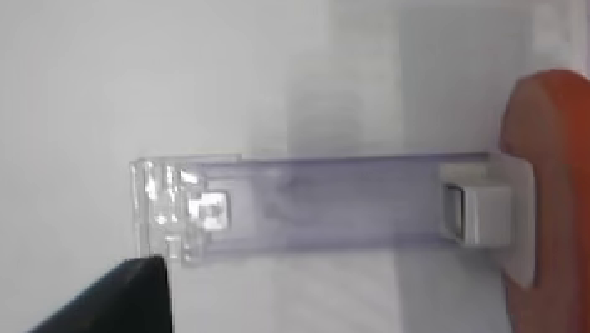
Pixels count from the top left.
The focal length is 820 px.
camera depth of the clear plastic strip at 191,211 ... 29.1 cm
